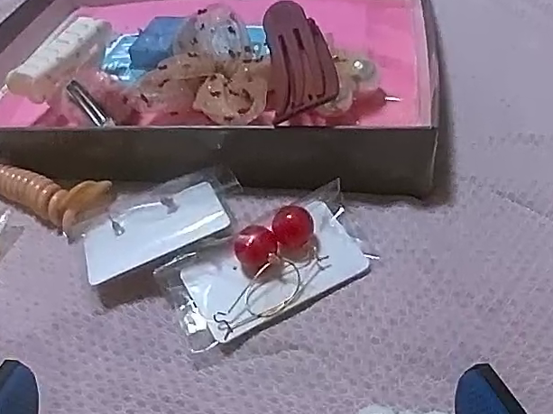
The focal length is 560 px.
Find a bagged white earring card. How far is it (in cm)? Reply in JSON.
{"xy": [223, 297], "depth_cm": 22.2}
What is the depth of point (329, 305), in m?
0.216
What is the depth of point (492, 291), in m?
0.206
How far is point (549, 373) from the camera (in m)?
0.177
